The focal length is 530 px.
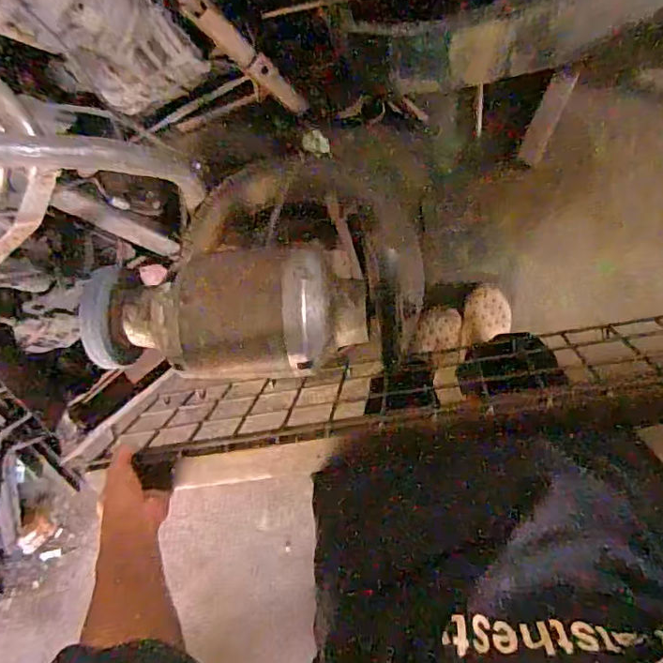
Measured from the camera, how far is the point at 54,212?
1019mm

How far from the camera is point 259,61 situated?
1040 mm

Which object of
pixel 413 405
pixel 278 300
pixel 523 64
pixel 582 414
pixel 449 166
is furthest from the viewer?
pixel 449 166

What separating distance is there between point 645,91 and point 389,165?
1.720ft

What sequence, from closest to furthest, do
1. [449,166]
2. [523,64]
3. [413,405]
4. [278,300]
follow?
[413,405] → [278,300] → [523,64] → [449,166]

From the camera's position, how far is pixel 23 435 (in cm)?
136.2

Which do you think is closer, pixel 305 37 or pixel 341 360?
pixel 341 360

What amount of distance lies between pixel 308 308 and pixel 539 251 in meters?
0.754

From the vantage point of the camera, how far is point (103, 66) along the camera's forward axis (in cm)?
86.5

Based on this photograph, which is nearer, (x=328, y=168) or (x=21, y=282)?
(x=21, y=282)

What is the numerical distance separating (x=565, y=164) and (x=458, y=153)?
0.223m

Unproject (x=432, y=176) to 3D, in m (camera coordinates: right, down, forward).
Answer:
(0.228, -0.350, 1.144)

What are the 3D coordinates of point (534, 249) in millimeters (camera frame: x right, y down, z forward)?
(457, -187, 1154)

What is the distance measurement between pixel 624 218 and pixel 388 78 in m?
0.591

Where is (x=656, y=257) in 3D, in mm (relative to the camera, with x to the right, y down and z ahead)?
(715, -166, 1116)

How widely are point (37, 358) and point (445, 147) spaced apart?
1.002 meters

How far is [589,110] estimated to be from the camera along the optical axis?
0.994 m

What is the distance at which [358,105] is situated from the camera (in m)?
1.107

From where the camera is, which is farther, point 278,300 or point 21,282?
point 21,282

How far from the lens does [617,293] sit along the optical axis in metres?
1.150

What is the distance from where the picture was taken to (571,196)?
1093 mm

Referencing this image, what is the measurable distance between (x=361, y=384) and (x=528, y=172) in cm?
71.6

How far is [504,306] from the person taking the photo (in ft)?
3.693
